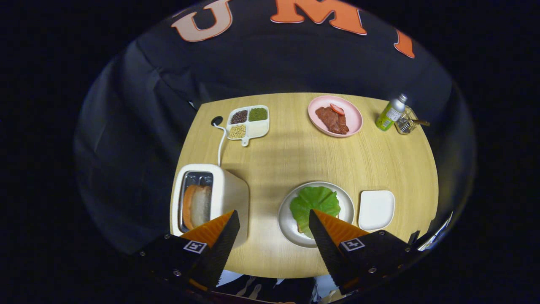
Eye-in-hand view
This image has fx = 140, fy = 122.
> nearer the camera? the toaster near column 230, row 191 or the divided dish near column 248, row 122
The toaster is the nearer one.
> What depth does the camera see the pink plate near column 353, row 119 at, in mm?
Close to 448 mm.
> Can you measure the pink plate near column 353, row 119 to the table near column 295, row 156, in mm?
Roughly 289 mm in a straight line.
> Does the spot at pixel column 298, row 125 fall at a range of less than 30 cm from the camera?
no
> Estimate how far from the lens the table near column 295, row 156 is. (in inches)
It's roughly 16.6 in from the lens.
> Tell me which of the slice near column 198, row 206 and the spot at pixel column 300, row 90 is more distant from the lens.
The spot at pixel column 300, row 90, by depth.
